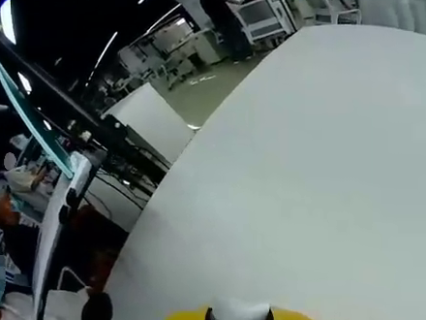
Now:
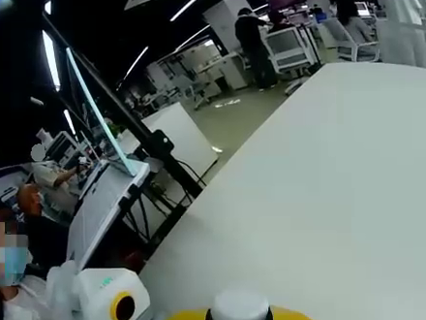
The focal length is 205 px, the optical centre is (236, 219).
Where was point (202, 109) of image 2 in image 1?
[176, 87]
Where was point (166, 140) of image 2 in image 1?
[118, 126]
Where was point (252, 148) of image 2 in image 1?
[218, 122]
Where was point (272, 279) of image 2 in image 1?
[245, 294]
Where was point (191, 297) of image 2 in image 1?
[156, 312]
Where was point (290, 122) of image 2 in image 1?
[263, 88]
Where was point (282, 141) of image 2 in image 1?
[253, 109]
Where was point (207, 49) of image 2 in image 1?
[179, 28]
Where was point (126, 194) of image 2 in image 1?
[65, 202]
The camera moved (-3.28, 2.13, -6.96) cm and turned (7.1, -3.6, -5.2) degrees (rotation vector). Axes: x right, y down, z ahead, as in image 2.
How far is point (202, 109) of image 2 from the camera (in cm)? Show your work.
Match in image 1: (176, 87)
Lens distortion: too large to triangulate
Estimated depth ≈ 368.4 cm
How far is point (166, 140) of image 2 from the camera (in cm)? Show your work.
Match in image 1: (118, 126)
Lens distortion: too large to triangulate
Estimated depth ≈ 42.7 cm
